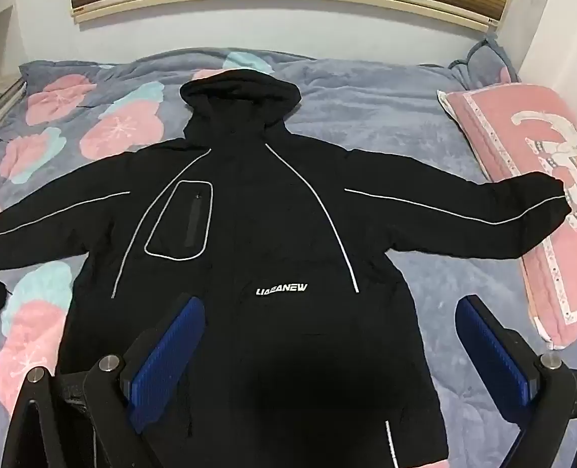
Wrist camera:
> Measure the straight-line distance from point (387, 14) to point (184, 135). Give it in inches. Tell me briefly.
roughly 27.5 inches
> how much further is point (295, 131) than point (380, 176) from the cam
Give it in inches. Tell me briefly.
Something like 4.1 inches.
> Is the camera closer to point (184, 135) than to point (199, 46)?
Yes.
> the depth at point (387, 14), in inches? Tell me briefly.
Roughly 29.1 inches.
